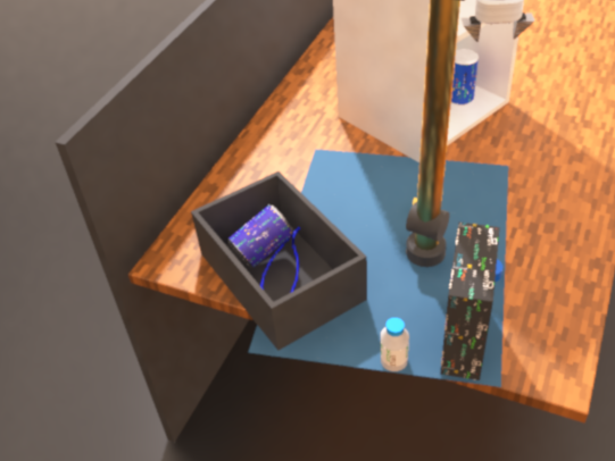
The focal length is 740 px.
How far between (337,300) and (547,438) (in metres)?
0.889

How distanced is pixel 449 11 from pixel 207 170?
0.832 m

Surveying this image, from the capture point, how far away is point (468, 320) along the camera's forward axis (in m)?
1.165

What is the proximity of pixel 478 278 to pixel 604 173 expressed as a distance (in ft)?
2.109

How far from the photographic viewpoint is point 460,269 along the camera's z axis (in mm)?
1170

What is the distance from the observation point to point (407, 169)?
1.674 meters

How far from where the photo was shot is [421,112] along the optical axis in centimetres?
159.4

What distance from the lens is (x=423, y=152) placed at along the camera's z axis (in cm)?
129.3

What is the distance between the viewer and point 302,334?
53.36 inches

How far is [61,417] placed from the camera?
2052 millimetres

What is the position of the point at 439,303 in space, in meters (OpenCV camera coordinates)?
(0.248, 0.138, 1.393)

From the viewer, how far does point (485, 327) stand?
3.826ft

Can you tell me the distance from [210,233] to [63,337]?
106.5 centimetres

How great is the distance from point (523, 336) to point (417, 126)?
1.754 ft

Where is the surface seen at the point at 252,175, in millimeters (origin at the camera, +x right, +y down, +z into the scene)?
(-124, -126, 1696)

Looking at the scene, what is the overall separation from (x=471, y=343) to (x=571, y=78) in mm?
984

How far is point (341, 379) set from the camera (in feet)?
6.814

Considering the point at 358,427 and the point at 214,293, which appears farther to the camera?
the point at 358,427

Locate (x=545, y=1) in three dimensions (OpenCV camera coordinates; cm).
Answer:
(70.4, -67.9, 218.0)
